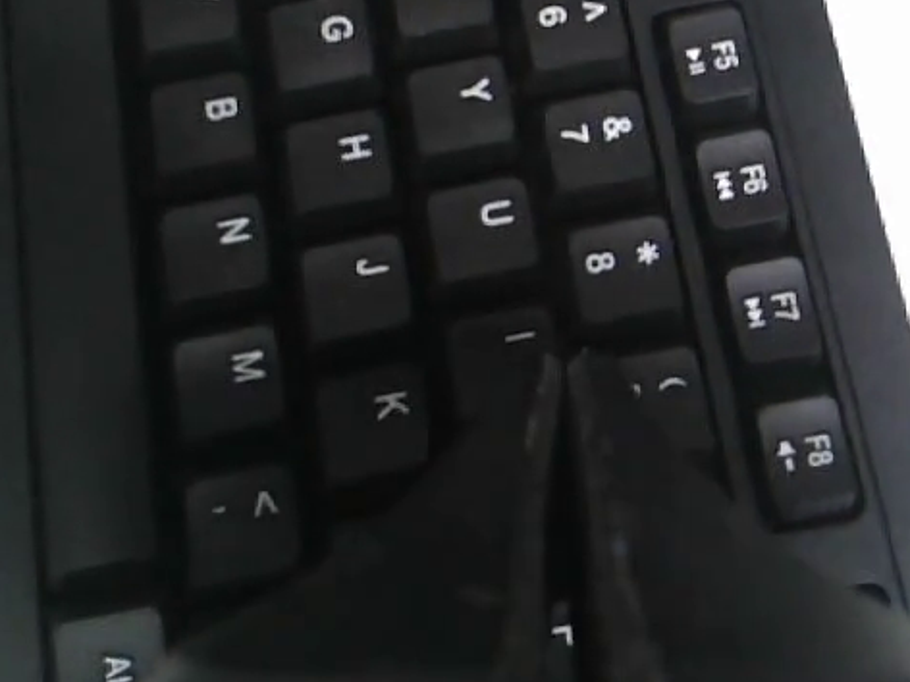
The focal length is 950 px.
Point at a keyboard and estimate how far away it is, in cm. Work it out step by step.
Location: (411, 95)
Endpoints: (21, 245), (865, 181)
Apparent span = sqrt((865 - 21)**2 + (245 - 181)**2) = 846 px
True span ~ 12.4 cm
Distance = focal length * true span / apparent span = 950 * 12.4 / 846 = 13.9 cm
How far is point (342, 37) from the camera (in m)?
0.144
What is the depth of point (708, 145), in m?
0.138
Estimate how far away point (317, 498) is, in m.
0.132
